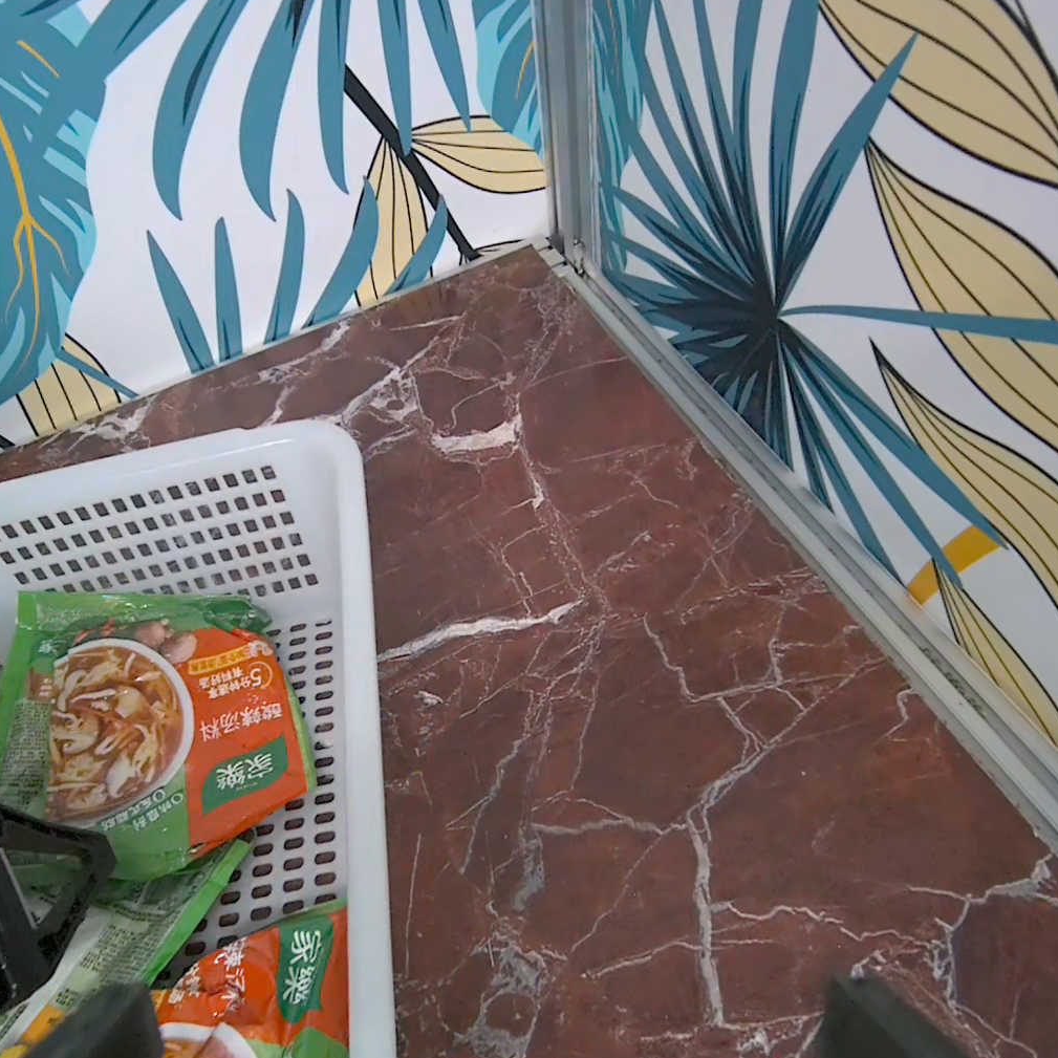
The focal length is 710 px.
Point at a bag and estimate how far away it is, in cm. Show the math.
Pixel: (148, 728)
Edges: (141, 880), (147, 595)
Size in pixels = sqrt((147 - 141)^2 + (880 - 595)^2) = 285 px
Real size ≈ 15.2 cm
Depth = focal length * real size / size in pixels = 710 * 15.2 / 285 = 37.9 cm
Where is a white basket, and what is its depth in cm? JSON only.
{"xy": [232, 513], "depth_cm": 39.3}
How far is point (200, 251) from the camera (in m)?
0.57
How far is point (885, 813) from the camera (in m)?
0.33
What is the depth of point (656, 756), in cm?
35.7
